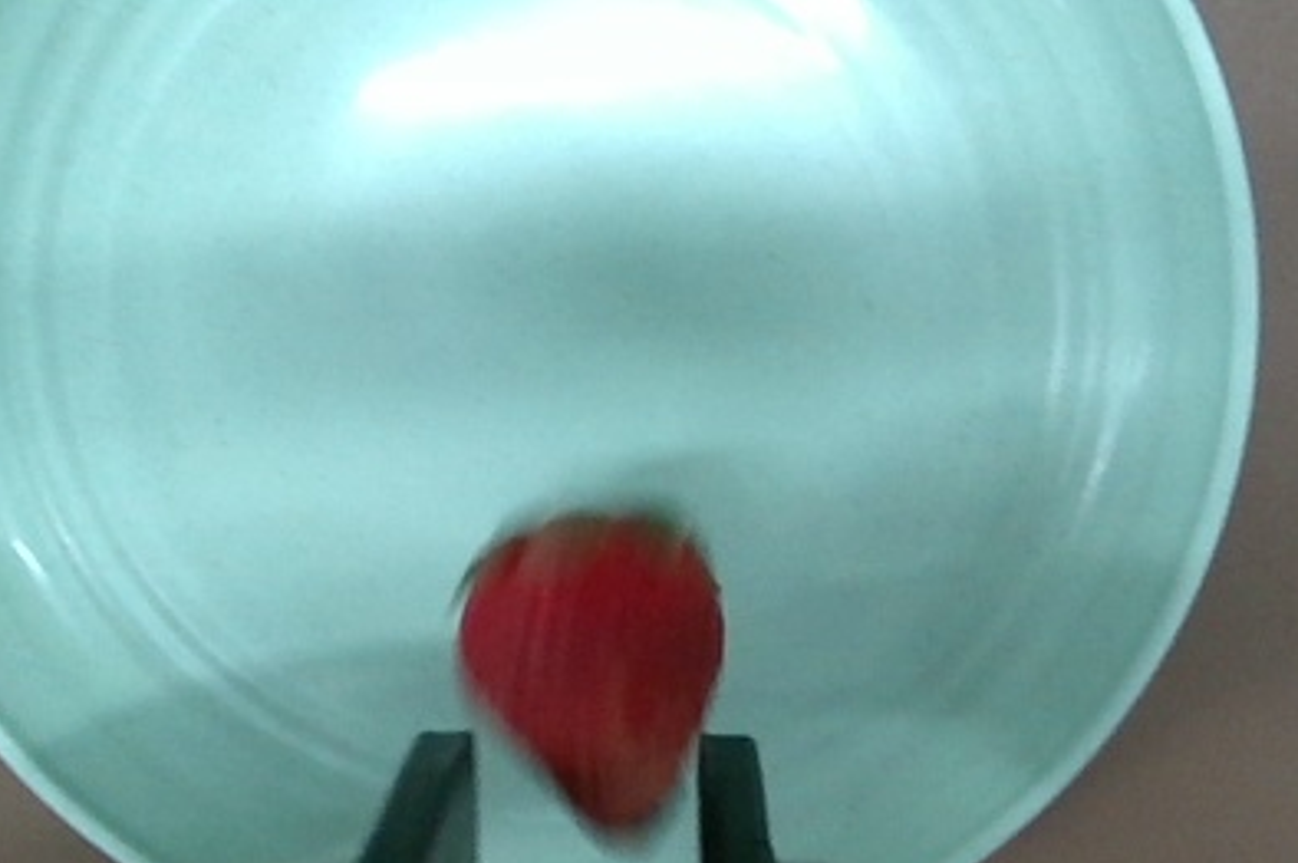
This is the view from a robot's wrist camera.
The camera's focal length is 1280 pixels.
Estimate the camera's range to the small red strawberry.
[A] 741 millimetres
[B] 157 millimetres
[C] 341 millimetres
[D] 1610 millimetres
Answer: [B]
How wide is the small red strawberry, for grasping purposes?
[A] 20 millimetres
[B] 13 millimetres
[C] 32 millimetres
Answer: [C]
